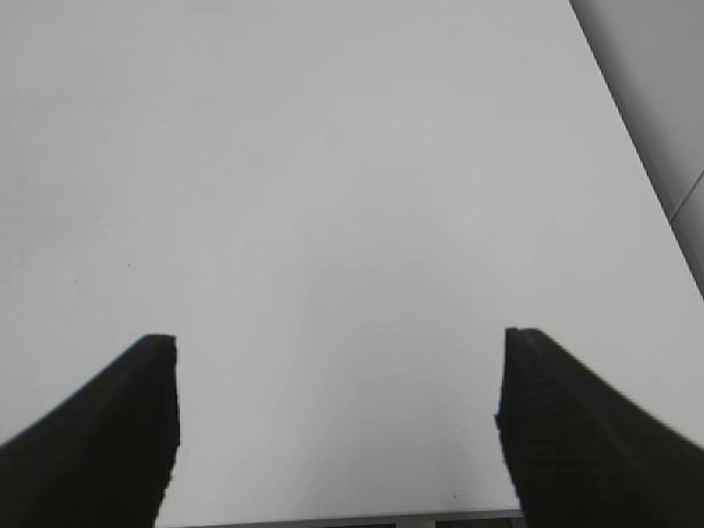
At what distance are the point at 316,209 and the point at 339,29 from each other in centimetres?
20.0

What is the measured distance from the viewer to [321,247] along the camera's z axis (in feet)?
1.403

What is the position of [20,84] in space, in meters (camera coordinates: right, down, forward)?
(-0.257, -0.140, 0.496)

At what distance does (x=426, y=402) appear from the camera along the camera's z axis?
1.221 feet

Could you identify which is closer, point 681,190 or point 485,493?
point 485,493

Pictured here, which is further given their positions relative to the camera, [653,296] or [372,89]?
[372,89]

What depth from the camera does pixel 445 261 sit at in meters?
0.426

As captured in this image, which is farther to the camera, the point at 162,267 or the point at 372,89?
the point at 372,89

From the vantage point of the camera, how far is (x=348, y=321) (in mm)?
398

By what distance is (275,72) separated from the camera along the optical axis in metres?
0.520

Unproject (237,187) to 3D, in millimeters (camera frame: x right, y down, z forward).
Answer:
(-81, -55, 452)

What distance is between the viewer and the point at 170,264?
413 millimetres

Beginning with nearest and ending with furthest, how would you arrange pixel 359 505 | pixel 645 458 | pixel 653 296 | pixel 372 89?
pixel 645 458, pixel 359 505, pixel 653 296, pixel 372 89

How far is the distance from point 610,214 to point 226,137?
0.935 feet

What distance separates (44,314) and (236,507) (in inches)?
6.54

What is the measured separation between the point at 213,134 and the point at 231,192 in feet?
0.190

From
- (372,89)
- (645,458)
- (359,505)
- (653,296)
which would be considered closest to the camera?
(645,458)

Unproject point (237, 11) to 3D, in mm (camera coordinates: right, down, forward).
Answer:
(-101, -223, 561)

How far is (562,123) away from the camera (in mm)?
504

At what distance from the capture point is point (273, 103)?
50.0 centimetres

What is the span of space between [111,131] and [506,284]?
0.307 m

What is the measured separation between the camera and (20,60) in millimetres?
510

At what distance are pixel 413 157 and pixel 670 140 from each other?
0.641 ft
